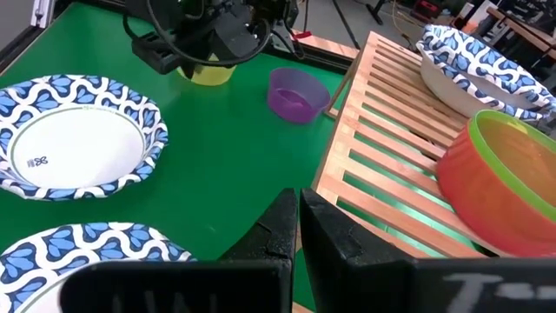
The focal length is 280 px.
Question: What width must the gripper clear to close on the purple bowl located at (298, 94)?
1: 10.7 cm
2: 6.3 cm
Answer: 1: 10.7 cm

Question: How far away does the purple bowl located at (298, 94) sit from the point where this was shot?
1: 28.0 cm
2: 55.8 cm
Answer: 2: 55.8 cm

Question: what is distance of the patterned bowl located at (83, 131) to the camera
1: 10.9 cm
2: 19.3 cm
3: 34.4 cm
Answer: 3: 34.4 cm

